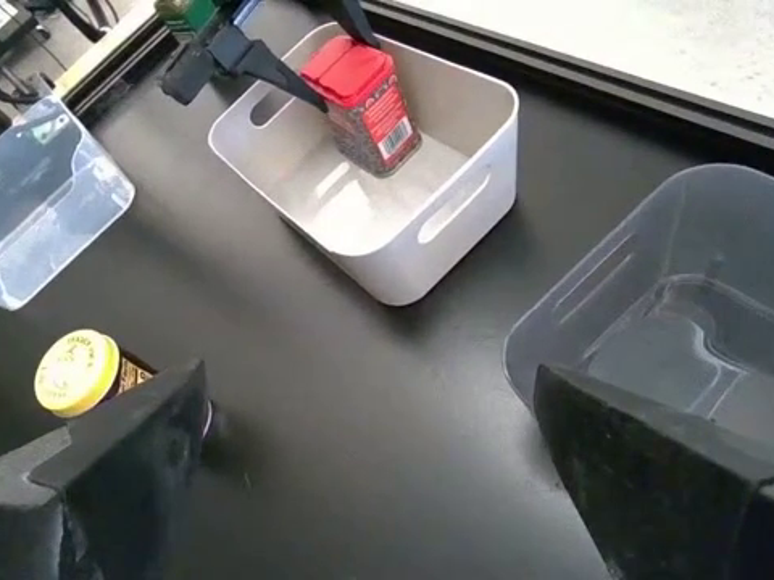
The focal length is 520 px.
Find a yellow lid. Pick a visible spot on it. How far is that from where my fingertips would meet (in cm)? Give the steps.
Where the fingertips would meet: at (376, 384), depth ≈ 10.9 cm
Yellow lid: at (76, 376), depth ≈ 28.9 cm
Forward = object depth - fingertip depth = 28.9 - 10.9 = 18.0 cm
Right of the fingertips ≈ -14.9 cm
Down from the fingertips ≈ 2.7 cm
Total distance = sqrt(forward^2 + right^2 + down^2) = sqrt(18.0^2 + (-14.9)^2 + 2.7^2) = 23.5 cm
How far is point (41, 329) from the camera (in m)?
0.506
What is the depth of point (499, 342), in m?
0.320
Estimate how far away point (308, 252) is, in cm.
41.8
